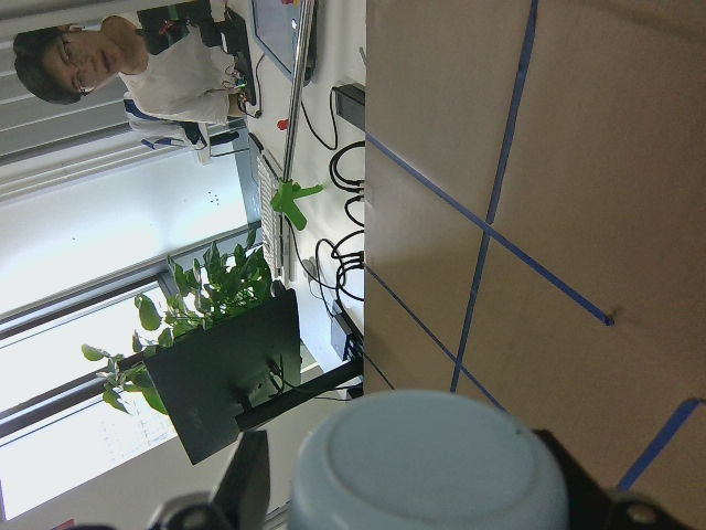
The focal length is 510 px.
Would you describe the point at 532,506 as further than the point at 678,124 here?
No

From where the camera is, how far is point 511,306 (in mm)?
565

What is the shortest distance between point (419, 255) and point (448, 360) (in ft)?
0.53

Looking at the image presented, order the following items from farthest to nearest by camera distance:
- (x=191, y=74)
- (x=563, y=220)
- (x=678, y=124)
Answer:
(x=191, y=74) → (x=563, y=220) → (x=678, y=124)

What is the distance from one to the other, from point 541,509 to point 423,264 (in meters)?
0.58

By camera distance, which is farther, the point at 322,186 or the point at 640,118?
the point at 322,186

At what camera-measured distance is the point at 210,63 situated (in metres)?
1.44

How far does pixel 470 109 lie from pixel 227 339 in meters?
0.70

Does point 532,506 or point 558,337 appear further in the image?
point 558,337

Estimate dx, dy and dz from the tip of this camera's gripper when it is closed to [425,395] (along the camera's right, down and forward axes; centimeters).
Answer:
(0.8, -2.0, -1.2)

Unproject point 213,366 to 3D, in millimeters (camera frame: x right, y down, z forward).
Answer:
(-288, 205, 1043)

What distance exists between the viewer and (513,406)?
0.64 metres

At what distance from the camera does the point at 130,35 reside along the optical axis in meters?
1.33

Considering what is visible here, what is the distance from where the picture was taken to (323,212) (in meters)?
1.12

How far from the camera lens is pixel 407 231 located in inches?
27.37

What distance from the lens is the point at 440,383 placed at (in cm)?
78.7

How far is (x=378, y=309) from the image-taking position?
0.88 meters

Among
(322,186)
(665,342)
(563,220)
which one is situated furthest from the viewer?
(322,186)

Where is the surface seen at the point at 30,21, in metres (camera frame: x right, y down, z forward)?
(-0.255, -0.191, 0.399)

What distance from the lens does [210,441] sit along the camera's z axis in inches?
47.94

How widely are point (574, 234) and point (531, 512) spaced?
15.02 inches

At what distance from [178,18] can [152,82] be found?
1.194 feet

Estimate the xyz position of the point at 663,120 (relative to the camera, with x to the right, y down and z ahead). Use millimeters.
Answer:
(210, -98, 348)

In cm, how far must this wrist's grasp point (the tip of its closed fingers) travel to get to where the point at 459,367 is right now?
57.9

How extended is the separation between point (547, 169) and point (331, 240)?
72.5cm

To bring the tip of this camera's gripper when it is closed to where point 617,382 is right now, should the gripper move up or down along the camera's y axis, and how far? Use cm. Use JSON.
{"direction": "down", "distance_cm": 5.1}

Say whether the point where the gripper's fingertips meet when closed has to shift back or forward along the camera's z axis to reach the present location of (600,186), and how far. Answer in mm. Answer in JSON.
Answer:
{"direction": "forward", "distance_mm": 250}
